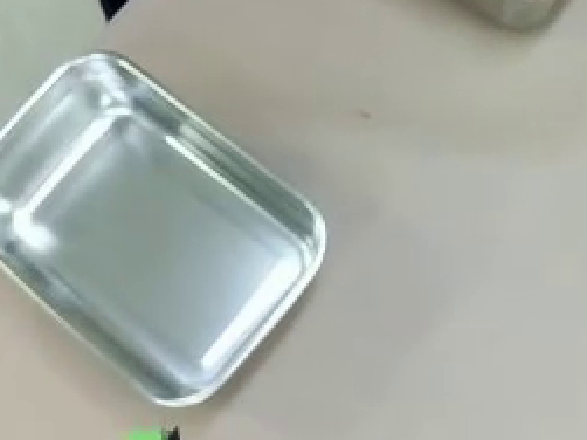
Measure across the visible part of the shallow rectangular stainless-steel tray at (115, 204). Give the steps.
Real size ≈ 19.1 cm
Edges: (16, 116), (266, 332)
Apparent size = sqrt((266 - 16)^2 + (332 - 116)^2) = 330 px
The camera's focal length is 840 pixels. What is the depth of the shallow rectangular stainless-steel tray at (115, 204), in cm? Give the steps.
Depth = focal length * real size / apparent size = 840 * 19.1 / 330 = 48.6 cm
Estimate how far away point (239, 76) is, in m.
0.519
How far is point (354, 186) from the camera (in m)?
0.496
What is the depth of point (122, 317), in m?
0.471
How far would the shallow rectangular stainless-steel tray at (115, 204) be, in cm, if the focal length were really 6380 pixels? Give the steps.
Depth = focal length * real size / apparent size = 6380 * 19.1 / 330 = 369.3 cm
